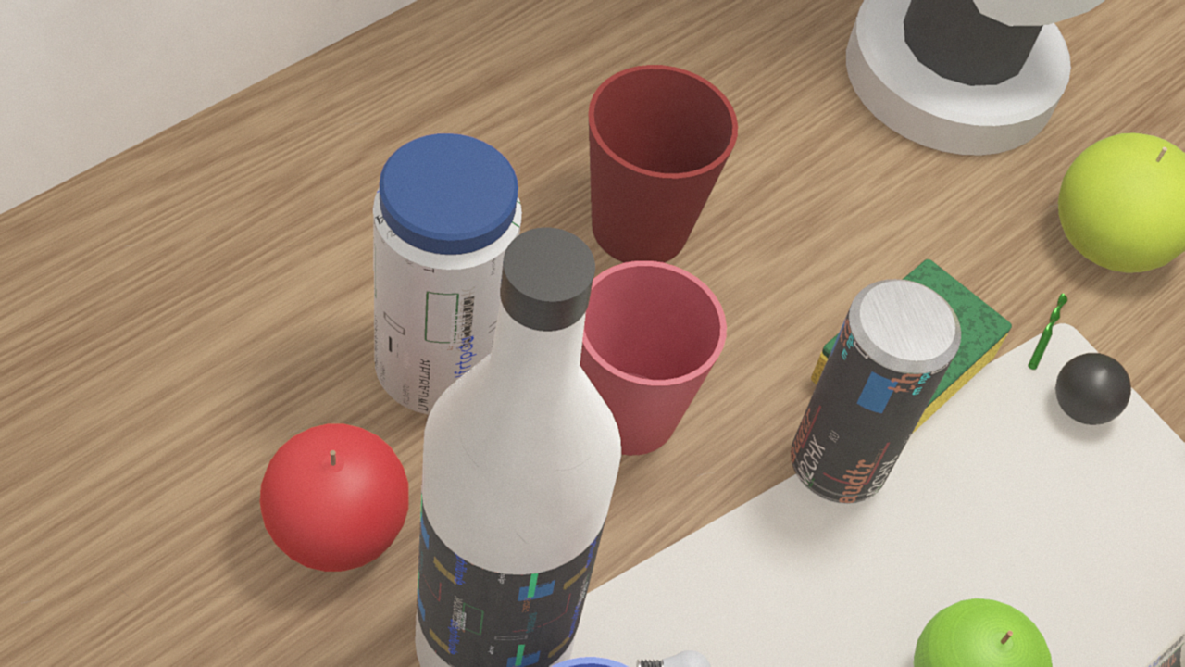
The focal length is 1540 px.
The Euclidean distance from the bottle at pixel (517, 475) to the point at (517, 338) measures 6.7 cm.
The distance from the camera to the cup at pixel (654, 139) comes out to 88.2 cm.
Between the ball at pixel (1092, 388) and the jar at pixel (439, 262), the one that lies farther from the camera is the ball.
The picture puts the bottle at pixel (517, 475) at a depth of 55.8 cm.
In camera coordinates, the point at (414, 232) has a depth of 68.9 cm.
